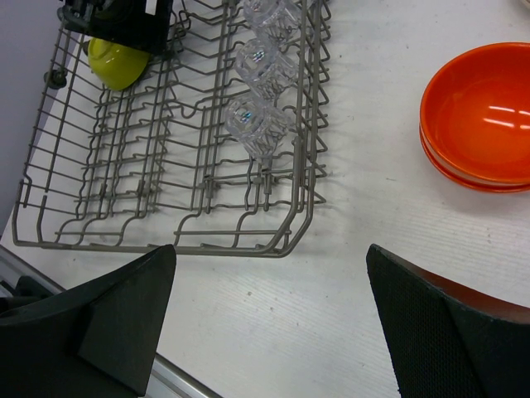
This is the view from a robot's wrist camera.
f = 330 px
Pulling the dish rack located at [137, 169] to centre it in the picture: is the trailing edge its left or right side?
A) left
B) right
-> A)
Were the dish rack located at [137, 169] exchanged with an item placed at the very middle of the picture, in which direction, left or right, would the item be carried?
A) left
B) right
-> A)
